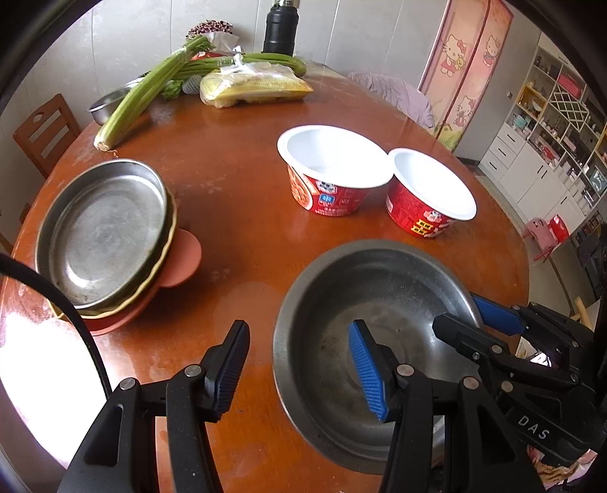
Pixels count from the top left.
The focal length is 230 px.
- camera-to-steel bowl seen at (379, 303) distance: 165 millimetres.
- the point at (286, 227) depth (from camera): 206 millimetres.
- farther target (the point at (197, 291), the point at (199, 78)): The point at (199, 78).
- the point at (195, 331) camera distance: 146 millimetres.
